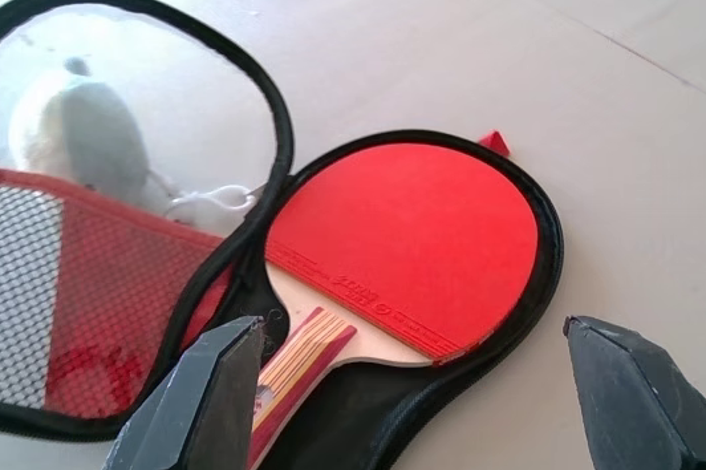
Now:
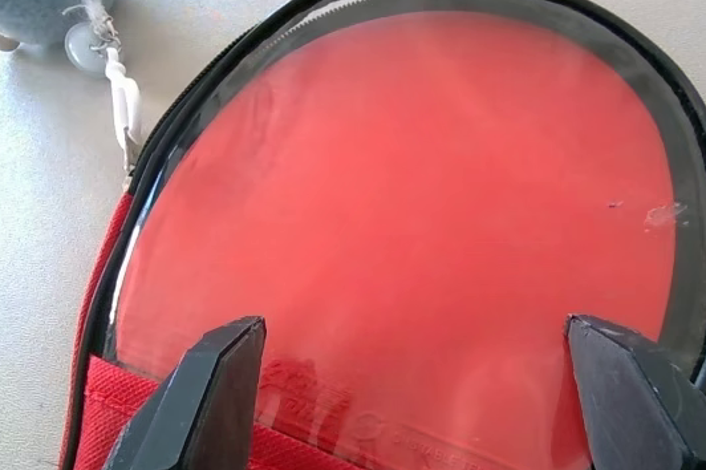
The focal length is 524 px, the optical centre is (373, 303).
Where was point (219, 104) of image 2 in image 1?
hidden
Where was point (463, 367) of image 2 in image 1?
out of view
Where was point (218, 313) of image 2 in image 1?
out of view
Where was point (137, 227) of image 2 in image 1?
hidden
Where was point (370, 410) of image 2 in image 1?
out of view
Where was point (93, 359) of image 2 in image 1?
out of view
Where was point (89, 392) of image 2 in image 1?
out of view
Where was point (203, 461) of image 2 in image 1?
on the gripper
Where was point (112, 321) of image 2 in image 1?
out of view
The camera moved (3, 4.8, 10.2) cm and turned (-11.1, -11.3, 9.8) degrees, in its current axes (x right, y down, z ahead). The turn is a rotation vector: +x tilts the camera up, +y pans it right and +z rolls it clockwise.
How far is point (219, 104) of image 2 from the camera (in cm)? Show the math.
Match in image 1: hidden, so can't triangulate
Estimated depth: about 16.9 cm
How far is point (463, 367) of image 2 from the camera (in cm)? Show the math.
Match in image 1: out of view, so can't triangulate
Estimated depth: about 12.5 cm
